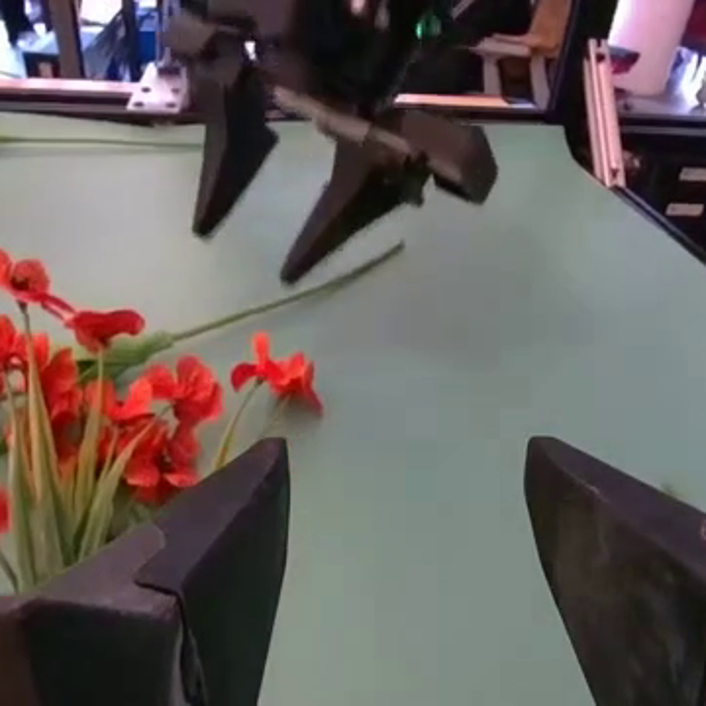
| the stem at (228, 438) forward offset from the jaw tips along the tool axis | 13.8 centimeters |
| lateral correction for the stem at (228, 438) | left |
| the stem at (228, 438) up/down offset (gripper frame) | down: 6.4 centimeters |
